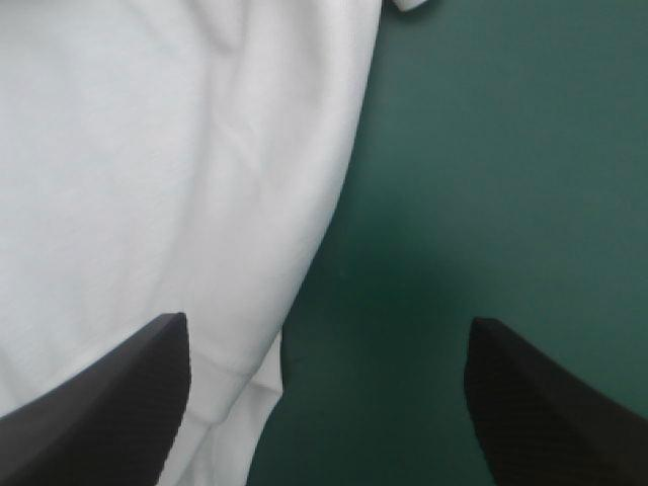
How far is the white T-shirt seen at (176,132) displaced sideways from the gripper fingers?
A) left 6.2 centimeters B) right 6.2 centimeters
A)
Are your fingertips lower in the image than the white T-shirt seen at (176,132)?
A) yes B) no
A)
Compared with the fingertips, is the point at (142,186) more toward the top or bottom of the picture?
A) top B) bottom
A)
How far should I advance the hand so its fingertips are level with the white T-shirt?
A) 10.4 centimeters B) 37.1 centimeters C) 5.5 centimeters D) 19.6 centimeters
A)
